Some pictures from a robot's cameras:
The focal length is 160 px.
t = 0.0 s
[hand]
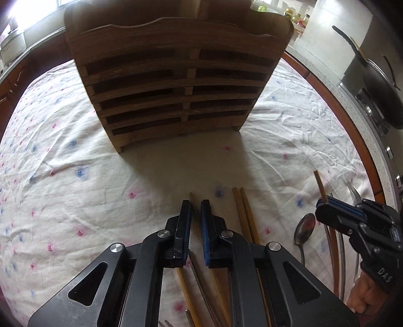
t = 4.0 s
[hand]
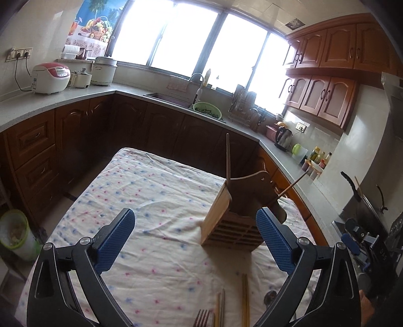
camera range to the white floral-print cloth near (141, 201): 0.360 m
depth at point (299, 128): 1.509 m
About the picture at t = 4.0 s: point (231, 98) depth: 1.694 m
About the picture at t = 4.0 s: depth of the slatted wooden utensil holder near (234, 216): 0.264 m
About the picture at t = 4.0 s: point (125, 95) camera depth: 1.212 m
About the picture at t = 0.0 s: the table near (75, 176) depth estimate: 0.122 m
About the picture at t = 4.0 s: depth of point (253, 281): 0.254 m
